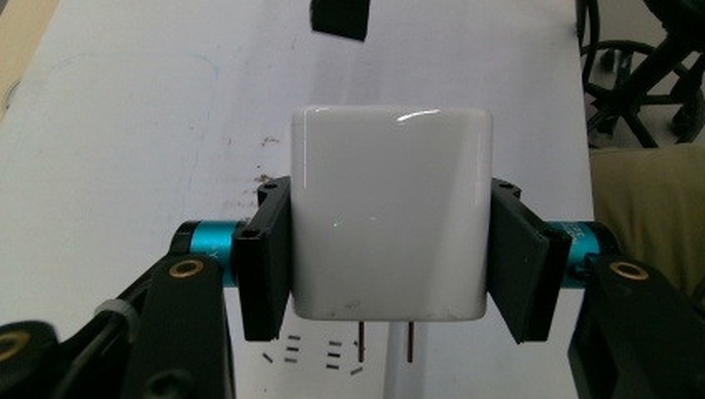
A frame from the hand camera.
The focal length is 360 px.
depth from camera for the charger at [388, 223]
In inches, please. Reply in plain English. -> Seen from the camera, the charger at [388, 223] lies at a depth of 3.5 inches.
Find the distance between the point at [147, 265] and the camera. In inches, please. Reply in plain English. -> The point at [147, 265] appears at a camera distance of 10.7 inches.
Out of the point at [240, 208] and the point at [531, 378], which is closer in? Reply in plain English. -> Checking the point at [240, 208] against the point at [531, 378], the one with less depth is the point at [531, 378].
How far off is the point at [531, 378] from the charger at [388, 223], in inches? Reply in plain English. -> The charger at [388, 223] and the point at [531, 378] are 7.7 inches apart.
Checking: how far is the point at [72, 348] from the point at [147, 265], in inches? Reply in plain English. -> Measured point to point, the point at [72, 348] and the point at [147, 265] are 9.3 inches apart.
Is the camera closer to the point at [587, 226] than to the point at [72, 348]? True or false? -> false
